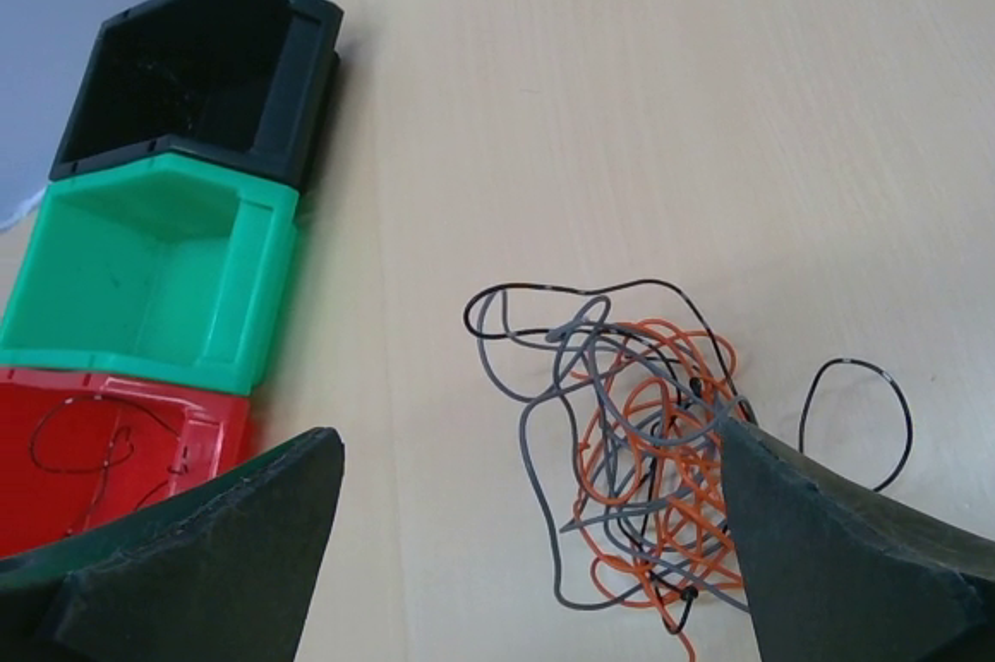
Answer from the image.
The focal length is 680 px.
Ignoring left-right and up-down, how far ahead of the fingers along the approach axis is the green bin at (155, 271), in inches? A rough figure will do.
Estimated 11 inches.
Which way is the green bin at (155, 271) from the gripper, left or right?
Looks like left.
